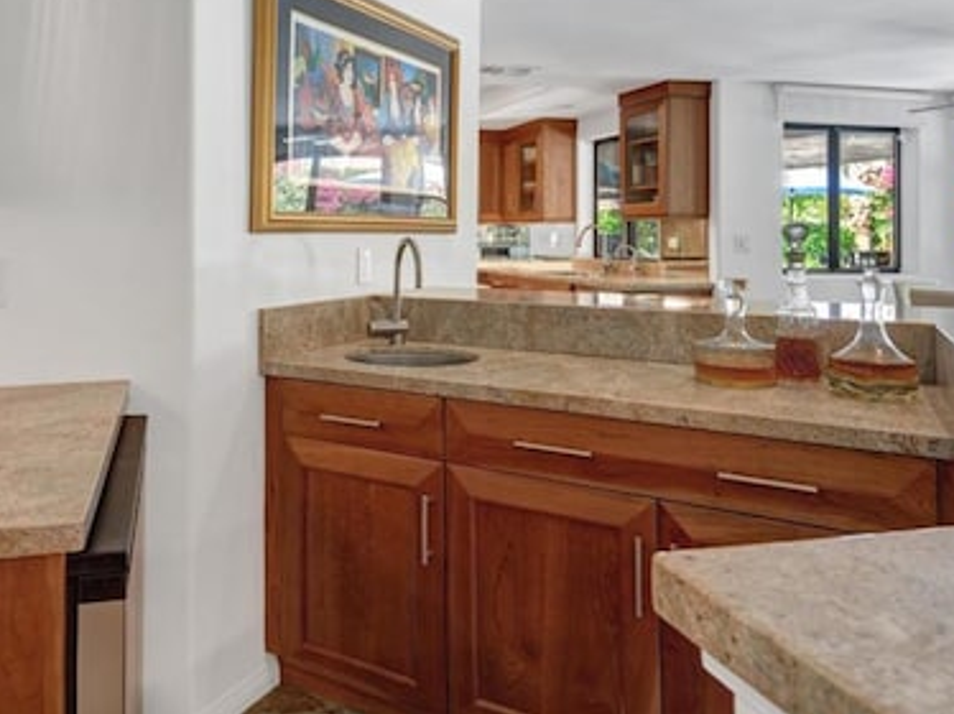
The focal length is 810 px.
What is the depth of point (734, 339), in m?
1.838
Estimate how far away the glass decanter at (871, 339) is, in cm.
167.8
